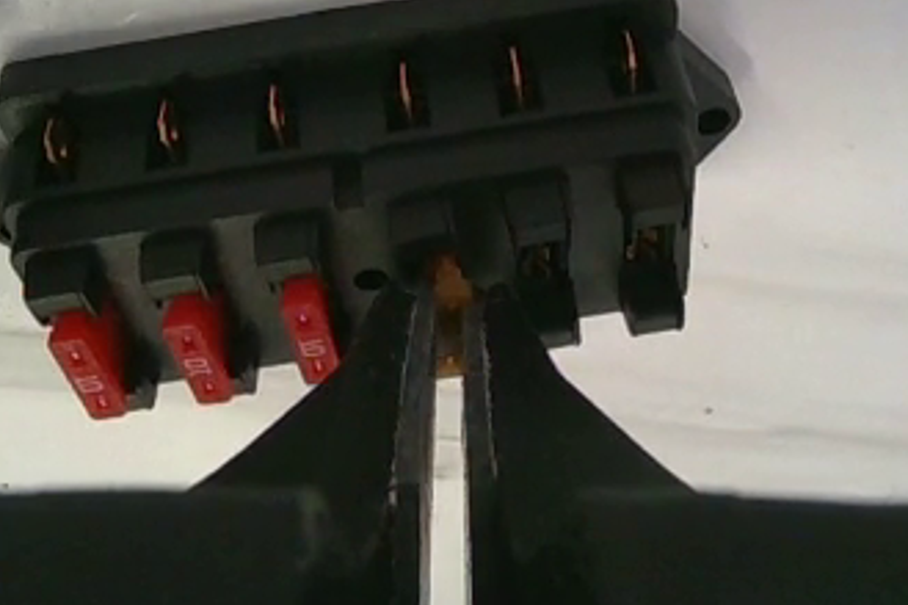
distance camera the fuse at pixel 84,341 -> Looks like 0.142 m.
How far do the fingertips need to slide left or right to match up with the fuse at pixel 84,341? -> 0.045 m to the left, approximately.
